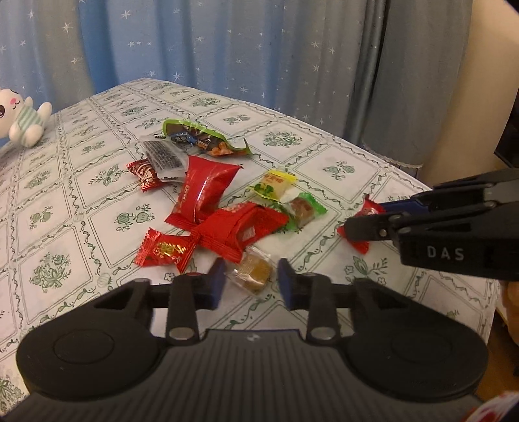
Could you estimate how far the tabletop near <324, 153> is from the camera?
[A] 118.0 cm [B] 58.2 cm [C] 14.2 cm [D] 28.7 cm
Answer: [D] 28.7 cm
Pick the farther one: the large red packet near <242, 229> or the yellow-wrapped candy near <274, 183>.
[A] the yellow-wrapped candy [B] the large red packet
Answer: [A] the yellow-wrapped candy
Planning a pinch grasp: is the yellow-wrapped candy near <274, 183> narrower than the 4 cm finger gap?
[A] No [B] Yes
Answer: [B] Yes
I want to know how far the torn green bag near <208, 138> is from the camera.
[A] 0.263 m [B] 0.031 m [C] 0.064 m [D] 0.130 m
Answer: [A] 0.263 m
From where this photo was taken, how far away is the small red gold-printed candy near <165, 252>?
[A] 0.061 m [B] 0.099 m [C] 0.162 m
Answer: [C] 0.162 m
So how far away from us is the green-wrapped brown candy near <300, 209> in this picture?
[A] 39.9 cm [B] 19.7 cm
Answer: [B] 19.7 cm
